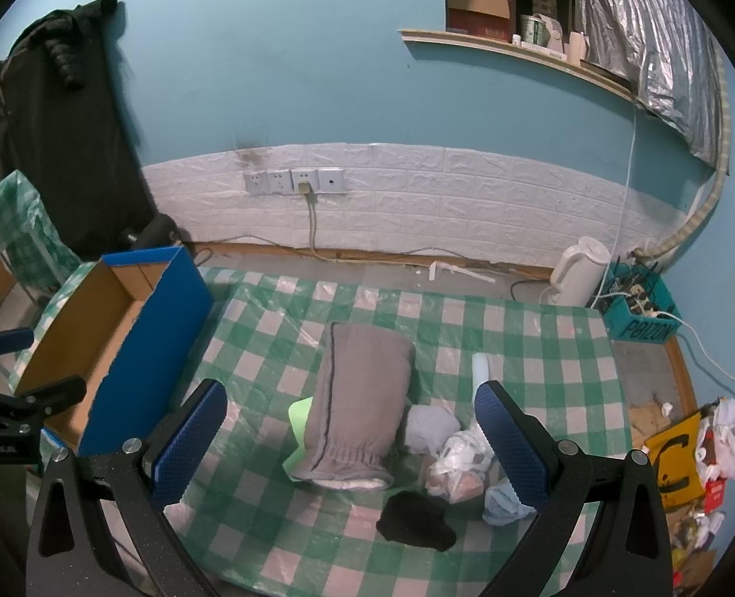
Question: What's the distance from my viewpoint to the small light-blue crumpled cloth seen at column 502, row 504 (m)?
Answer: 0.201 metres

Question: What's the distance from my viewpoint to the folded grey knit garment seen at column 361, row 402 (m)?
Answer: 0.271 metres

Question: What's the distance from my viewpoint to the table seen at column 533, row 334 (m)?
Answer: 0.367 metres

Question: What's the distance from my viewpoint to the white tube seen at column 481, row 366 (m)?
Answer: 0.337 metres

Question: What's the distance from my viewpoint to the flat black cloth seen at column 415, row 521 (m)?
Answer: 0.194 metres

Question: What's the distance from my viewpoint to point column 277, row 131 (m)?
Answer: 0.737 metres

